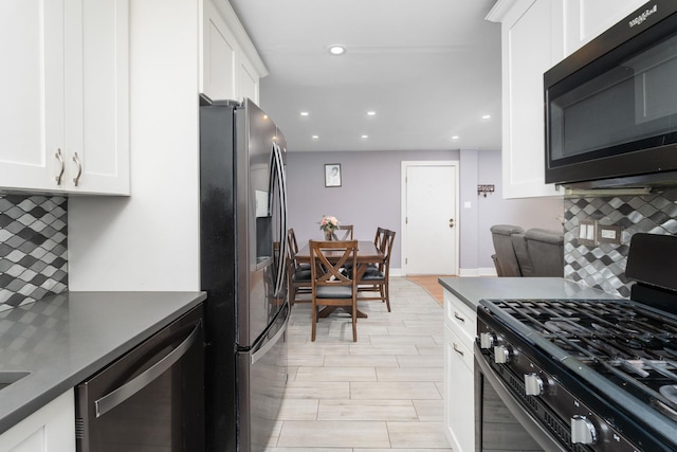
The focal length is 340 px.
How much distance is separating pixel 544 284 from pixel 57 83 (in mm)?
2133

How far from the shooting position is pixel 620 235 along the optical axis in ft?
4.59

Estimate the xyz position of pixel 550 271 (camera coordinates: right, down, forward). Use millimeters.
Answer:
(2013, 432, 3238)

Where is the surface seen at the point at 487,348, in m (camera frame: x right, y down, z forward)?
(0.50, 0.41, 1.14)

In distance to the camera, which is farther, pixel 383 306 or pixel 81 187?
pixel 383 306

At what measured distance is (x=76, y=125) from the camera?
1.20 meters

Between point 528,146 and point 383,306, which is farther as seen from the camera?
point 383,306

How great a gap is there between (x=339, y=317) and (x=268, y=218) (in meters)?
2.38

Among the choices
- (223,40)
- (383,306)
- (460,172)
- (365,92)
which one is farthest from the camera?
(460,172)

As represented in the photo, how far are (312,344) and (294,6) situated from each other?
261cm

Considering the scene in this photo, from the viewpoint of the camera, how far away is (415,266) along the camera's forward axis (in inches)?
260

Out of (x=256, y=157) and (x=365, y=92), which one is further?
(x=365, y=92)

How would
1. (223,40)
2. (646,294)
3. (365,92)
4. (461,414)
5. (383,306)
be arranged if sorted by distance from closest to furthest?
(646,294), (461,414), (223,40), (365,92), (383,306)

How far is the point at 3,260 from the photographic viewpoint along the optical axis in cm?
123

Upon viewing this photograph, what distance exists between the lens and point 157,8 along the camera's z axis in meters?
1.52

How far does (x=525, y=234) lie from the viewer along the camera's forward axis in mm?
3580

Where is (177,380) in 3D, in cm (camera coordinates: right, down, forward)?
(-59, 56, 124)

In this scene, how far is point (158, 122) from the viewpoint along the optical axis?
1.52 m

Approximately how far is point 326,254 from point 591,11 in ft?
9.46

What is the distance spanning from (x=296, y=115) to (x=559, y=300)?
3.52 metres

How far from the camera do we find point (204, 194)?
152cm

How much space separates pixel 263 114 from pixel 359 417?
179 cm

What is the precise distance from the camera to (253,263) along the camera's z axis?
5.10ft
